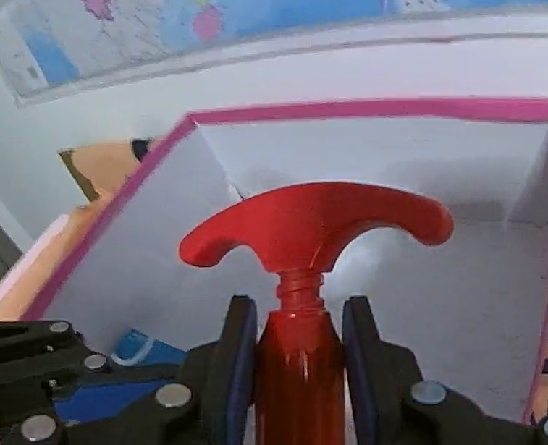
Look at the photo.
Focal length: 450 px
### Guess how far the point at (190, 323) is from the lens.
From where the picture was taken, the point at (190, 323) is about 35.0 centimeters away.

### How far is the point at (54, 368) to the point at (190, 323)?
The 3D distance between the point at (54, 368) and the point at (190, 323) comes to 23.7 centimeters.

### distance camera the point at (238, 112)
The estimated depth of the point at (238, 112) from the camera is 33.9 centimeters.

